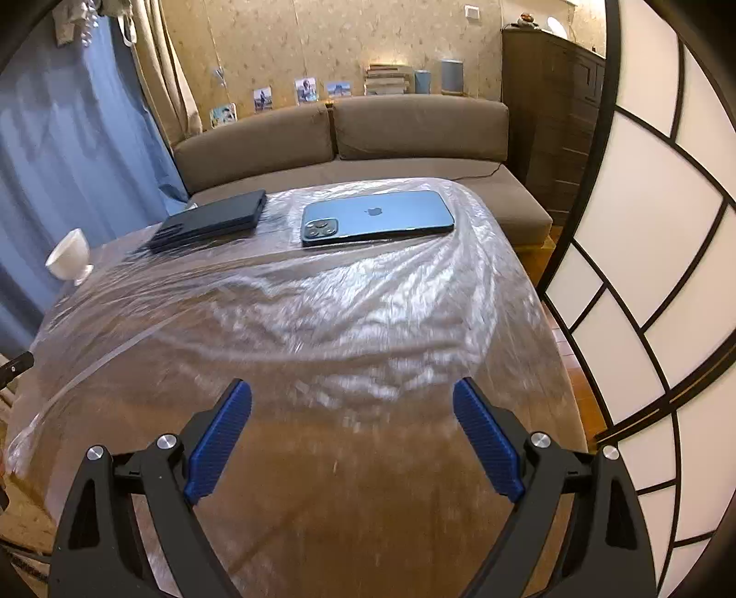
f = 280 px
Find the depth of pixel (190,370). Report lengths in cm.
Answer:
18.5 cm
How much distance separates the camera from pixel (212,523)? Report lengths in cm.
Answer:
11.7 cm
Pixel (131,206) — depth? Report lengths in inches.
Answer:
40.2 in
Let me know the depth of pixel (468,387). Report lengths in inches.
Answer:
4.0 in
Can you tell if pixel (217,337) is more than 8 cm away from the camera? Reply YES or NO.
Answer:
YES
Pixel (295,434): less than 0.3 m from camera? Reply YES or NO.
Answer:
YES
